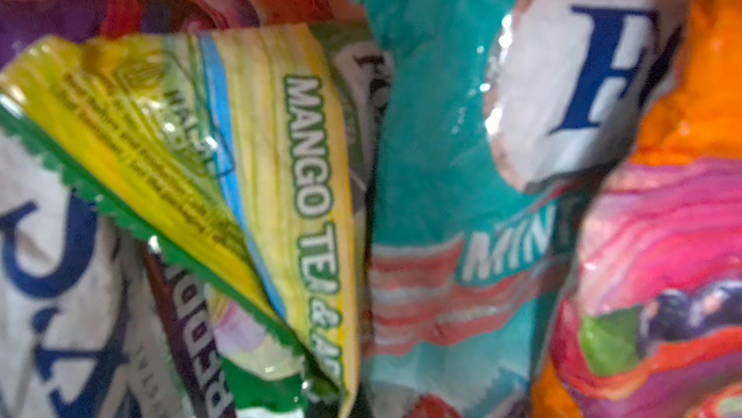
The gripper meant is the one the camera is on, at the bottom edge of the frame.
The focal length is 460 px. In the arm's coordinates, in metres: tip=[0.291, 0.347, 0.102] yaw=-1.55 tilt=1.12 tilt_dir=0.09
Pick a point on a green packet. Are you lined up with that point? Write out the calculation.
Green packet: pixel (213, 135)
Spot straight below the gripper: (341, 410)
Error right in the picture: about -0.012 m
Error up in the picture: about 0.027 m
Picture right, in the arm's axes = (cos(yaw), sin(yaw)) = (cos(-1.55), sin(-1.55)) = (0.021, -1.000)
Picture up, in the arm's axes = (-sin(yaw), cos(yaw)) = (1.000, 0.021)
Move = error right * picture right + error up * picture up = -0.012 * (0.021, -1.000) + 0.027 * (1.000, 0.021) = (0.027, 0.013) m
Target = tip + move = (0.291, 0.347) + (0.027, 0.013) = (0.318, 0.360) m
Length of the move = sqrt(0.027^2 + 0.013^2) = 0.030 m
Lined up (within 0.02 m)? 0.030 >= 0.02, so no
